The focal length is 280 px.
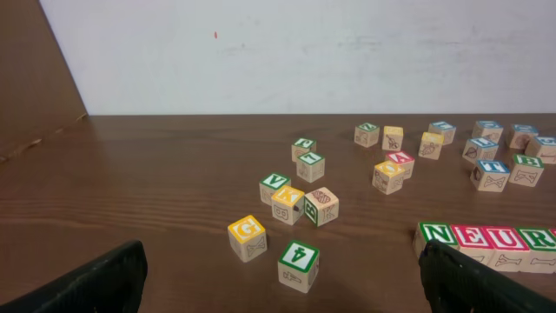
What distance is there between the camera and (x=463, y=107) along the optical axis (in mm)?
579

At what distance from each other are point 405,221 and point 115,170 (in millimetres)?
440

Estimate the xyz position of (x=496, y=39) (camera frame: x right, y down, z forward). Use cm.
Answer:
(39.4, -21.4, 50.8)

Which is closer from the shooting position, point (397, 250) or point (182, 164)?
point (397, 250)

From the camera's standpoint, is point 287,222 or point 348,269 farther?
point 287,222

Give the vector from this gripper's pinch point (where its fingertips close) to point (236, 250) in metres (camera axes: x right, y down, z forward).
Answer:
(-0.045, 0.065, 0.202)

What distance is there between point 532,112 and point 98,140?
880 millimetres

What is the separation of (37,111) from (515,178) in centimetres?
83.1

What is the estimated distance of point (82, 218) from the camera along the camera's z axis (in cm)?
36.2

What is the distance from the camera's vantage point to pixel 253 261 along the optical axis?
294 mm

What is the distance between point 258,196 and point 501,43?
20.56 inches

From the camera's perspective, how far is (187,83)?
2.016 ft

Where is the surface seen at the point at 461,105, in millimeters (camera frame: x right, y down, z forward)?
(375, -106, 577)

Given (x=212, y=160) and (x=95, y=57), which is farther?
(x=95, y=57)

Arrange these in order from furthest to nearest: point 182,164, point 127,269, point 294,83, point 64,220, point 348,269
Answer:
point 294,83 → point 182,164 → point 64,220 → point 348,269 → point 127,269

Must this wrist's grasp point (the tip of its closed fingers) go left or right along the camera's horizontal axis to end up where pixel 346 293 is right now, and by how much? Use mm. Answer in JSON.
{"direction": "right", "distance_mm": 62}

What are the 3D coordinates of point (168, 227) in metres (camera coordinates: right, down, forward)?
(-0.135, 0.085, 0.341)

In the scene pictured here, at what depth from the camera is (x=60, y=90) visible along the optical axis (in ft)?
1.991

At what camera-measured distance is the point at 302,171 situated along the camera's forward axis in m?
0.408

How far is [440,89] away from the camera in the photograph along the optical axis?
0.566 m

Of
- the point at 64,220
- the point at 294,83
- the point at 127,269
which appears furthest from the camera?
the point at 294,83

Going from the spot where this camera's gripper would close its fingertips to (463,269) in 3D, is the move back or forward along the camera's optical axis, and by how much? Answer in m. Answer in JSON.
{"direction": "back", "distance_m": 0.024}

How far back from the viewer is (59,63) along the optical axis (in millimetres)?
603

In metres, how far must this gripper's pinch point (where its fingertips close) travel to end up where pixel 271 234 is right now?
0.236

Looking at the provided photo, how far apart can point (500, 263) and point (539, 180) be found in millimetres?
203

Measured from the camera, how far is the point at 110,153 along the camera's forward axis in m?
0.509

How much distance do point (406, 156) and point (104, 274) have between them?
15.35 inches
